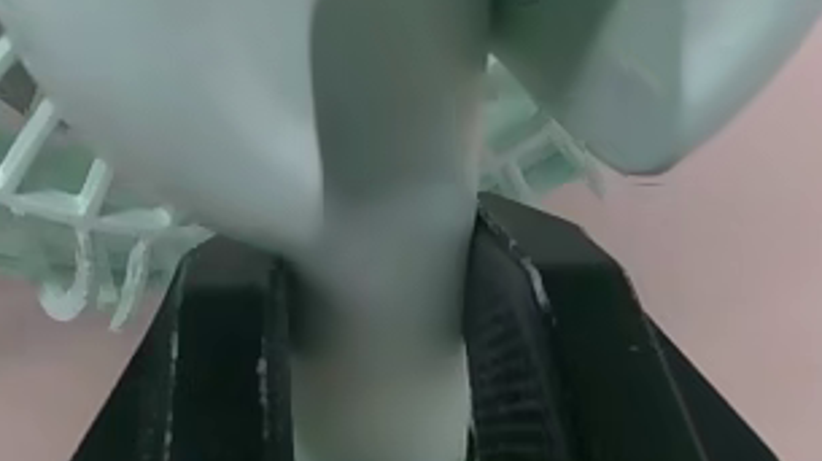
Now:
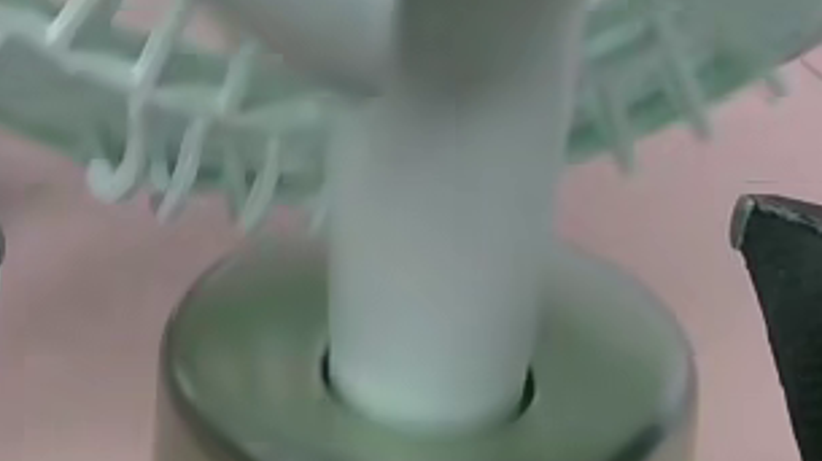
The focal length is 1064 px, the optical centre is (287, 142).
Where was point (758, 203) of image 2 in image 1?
on the gripper
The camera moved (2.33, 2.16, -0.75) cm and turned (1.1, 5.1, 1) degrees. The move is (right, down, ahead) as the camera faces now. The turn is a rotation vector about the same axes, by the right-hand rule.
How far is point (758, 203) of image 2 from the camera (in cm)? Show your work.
Same point in image 1: it moves with the camera, so can't triangulate
Depth by eye ≈ 9.7 cm
